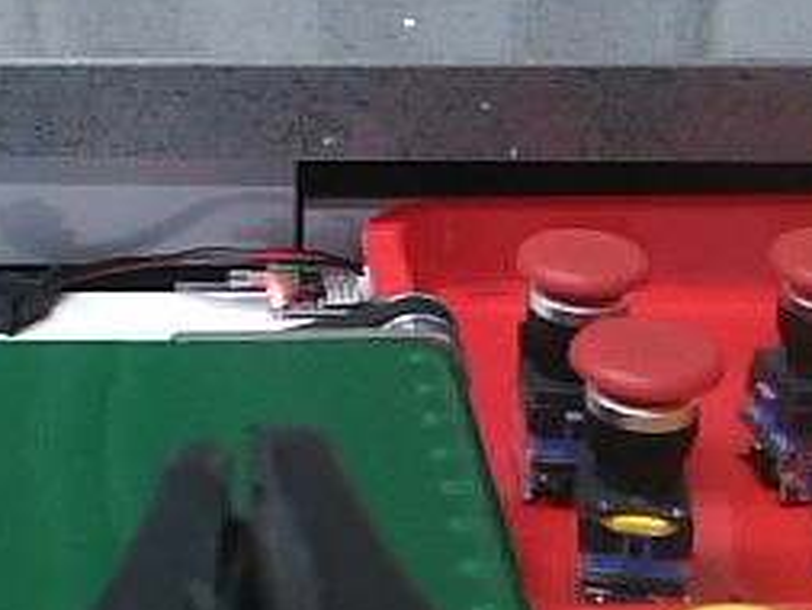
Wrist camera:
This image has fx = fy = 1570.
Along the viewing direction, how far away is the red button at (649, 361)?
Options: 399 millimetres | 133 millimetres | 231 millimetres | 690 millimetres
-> 399 millimetres
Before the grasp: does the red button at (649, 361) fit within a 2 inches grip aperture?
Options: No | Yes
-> Yes
